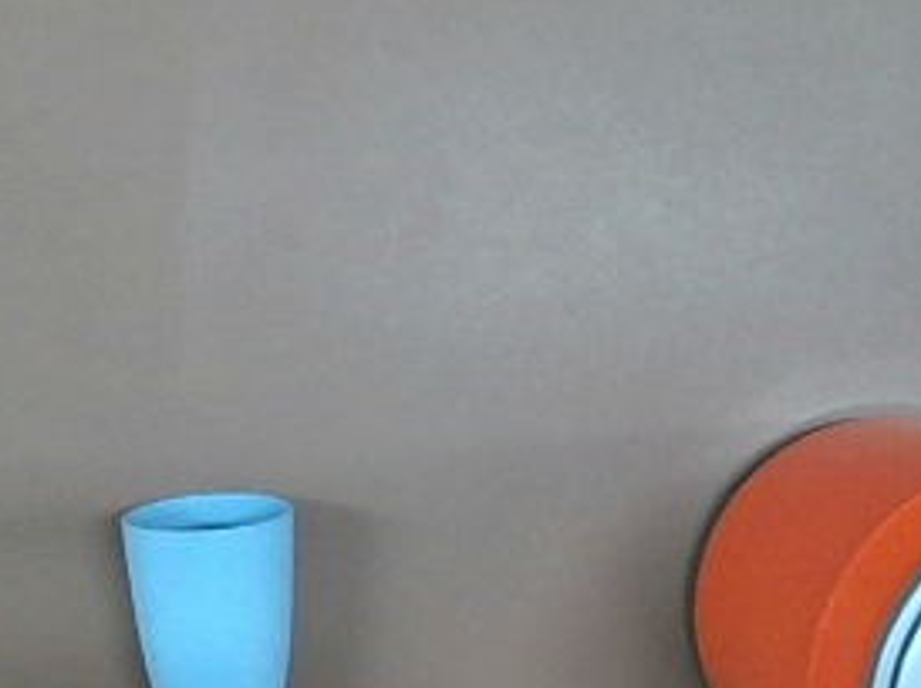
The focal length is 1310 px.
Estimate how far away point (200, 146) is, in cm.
62.2
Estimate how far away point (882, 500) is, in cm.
49.4
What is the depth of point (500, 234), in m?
0.626
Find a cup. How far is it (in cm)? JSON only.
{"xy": [207, 558], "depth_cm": 58.5}
